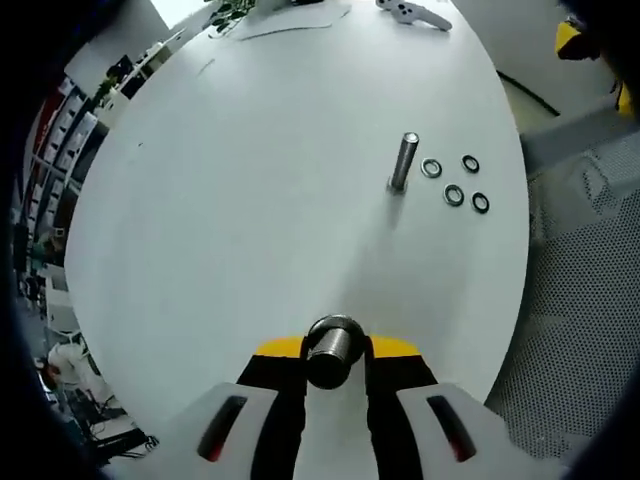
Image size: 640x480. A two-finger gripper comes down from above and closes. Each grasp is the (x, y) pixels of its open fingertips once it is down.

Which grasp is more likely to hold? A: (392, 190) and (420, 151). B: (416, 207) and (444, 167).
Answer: A

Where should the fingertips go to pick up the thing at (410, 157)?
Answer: [[387, 165], [419, 168]]

